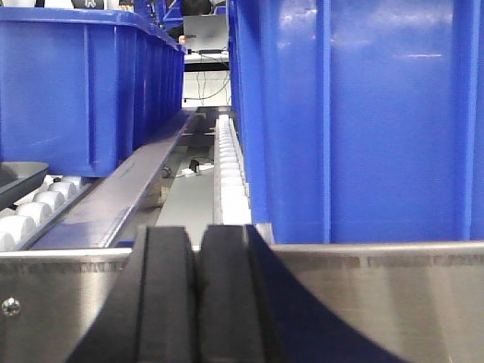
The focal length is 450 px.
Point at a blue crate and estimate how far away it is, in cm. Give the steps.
Location: (21, 84)
Edges: (34, 159), (37, 8)
Size in the image = √((37 − 34)² + (159 − 8)²) = 151 px
Actual size ≈ 15.6 cm
Distance from the camera = focal length × actual size / size in the image = 450 × 15.6 / 151 = 46.5 cm
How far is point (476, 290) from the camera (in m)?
0.199
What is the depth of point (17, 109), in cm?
47.5
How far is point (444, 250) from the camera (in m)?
0.203
